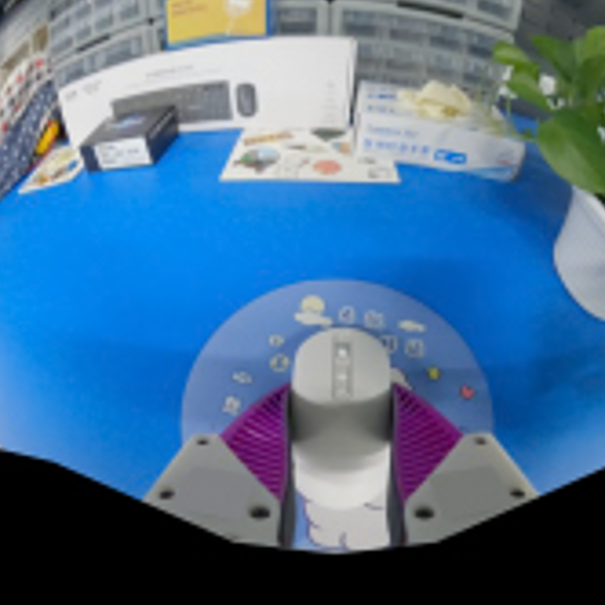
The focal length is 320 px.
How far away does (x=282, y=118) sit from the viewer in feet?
1.29

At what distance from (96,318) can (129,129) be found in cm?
27.9

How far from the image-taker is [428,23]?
28.6cm

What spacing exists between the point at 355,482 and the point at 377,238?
0.698ft

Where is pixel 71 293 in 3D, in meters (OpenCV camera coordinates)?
(-0.243, 0.000, 0.265)

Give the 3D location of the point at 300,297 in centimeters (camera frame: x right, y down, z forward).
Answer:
(-0.2, -0.4, 25.0)

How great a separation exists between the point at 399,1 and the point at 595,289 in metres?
0.43

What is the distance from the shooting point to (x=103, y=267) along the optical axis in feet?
0.92

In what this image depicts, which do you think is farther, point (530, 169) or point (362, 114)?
point (530, 169)

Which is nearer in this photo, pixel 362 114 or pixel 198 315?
pixel 198 315

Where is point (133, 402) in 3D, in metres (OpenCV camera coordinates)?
(-0.130, 0.079, 0.209)

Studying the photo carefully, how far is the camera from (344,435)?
13.4 cm

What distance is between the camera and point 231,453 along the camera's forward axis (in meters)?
0.10

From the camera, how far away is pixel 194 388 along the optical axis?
0.690 feet

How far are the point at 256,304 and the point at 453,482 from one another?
196mm

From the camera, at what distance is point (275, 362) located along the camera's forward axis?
0.723ft

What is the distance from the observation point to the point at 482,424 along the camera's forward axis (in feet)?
0.61

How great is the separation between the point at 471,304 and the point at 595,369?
152 millimetres

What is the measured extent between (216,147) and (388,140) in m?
0.23

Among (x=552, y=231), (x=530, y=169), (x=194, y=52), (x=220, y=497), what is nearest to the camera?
(x=220, y=497)

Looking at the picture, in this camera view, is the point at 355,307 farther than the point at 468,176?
No

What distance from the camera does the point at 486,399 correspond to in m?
0.20

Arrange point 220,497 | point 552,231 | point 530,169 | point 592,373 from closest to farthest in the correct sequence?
point 220,497 < point 592,373 < point 552,231 < point 530,169
